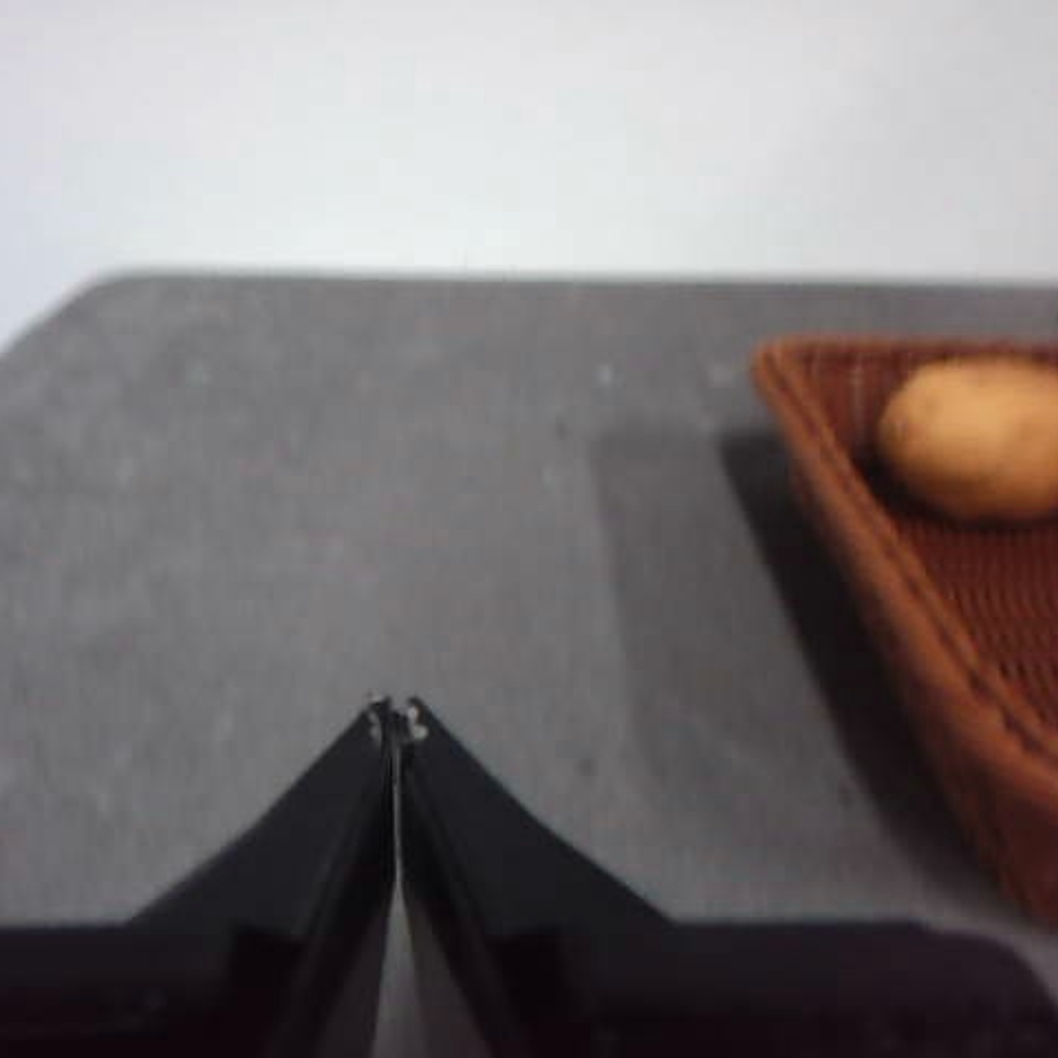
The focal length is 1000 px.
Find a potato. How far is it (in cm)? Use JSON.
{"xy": [979, 435], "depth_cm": 36.2}
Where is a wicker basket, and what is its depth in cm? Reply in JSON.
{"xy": [992, 699], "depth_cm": 23.3}
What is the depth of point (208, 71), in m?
0.685
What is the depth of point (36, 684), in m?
0.333
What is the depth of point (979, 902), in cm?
25.4
